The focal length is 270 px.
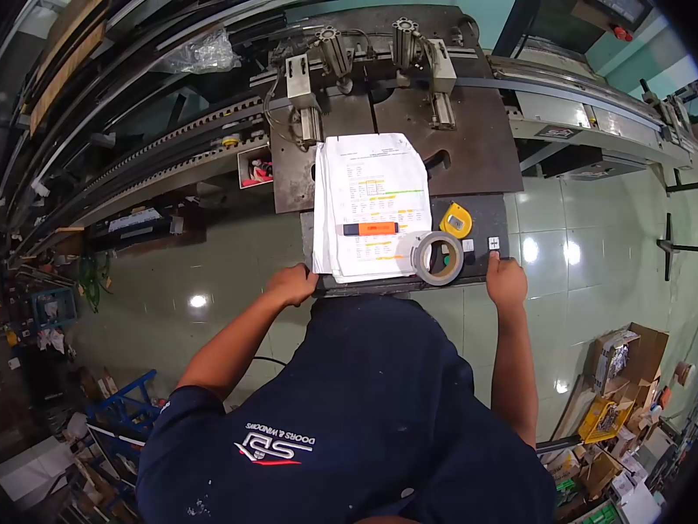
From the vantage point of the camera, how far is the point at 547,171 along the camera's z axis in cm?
102.0

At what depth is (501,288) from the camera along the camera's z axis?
466mm

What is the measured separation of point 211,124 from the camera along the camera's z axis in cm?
61.6

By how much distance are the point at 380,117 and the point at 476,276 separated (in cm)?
43.0

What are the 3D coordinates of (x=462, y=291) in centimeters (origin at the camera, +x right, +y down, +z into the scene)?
(65.9, 17.0, 145.1)

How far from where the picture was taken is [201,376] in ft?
1.13

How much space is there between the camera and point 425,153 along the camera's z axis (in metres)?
0.55

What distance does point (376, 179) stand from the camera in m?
0.55

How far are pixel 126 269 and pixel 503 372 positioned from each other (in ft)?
8.84

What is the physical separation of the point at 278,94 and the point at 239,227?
44.81 inches

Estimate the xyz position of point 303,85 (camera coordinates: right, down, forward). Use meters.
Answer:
(-0.089, -0.370, 0.471)

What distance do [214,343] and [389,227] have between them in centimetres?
40.4

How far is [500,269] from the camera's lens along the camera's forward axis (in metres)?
0.49

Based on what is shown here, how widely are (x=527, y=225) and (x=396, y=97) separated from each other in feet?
4.29

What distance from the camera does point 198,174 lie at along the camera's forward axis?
0.70 metres

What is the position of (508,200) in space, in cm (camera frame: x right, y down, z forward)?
(95.5, -36.2, 137.1)

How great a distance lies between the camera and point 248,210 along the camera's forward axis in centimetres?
153.8

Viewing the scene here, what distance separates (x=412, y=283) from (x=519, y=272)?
0.812 ft
